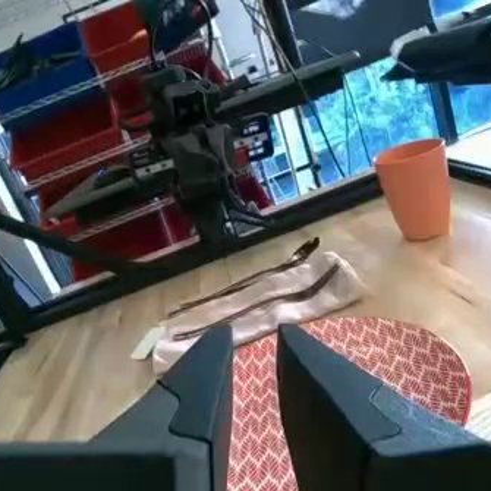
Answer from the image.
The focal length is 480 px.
Query: If this photo were flipped horizontally, which side would the orange cup be on, right or left?
Result: left
Query: Starting from the centre of the picture, which direction leads away from the orange cup, left or right?
Result: left
